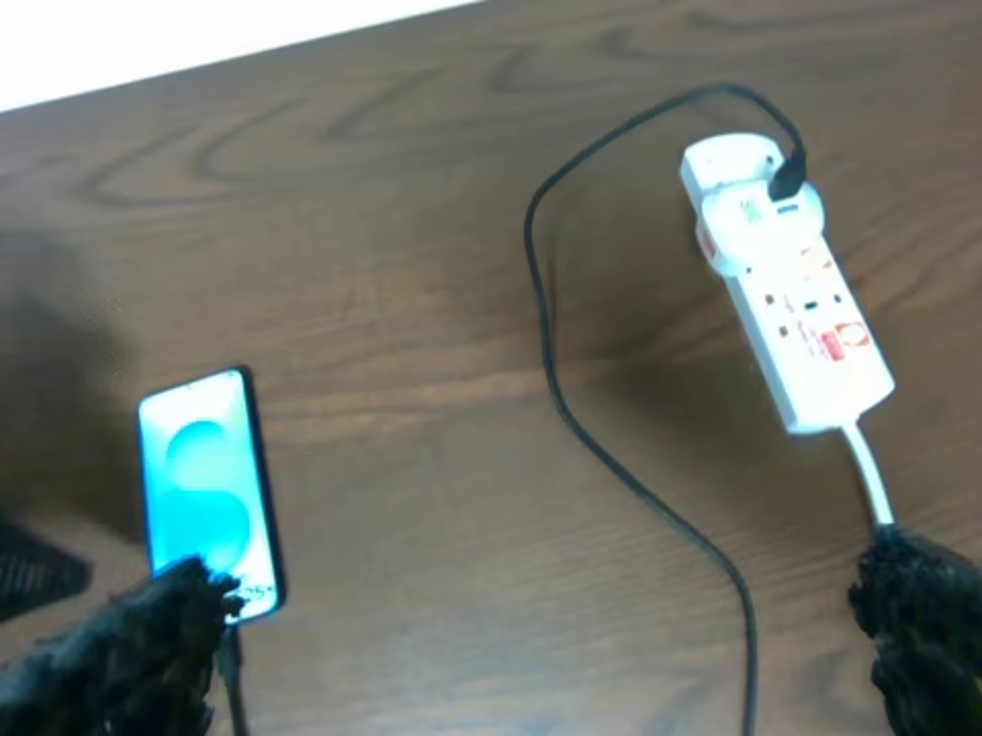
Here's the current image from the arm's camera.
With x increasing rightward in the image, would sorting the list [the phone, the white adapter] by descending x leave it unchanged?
no
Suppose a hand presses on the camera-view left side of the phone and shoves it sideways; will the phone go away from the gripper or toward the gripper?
toward the gripper
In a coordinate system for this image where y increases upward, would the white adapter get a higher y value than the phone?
yes
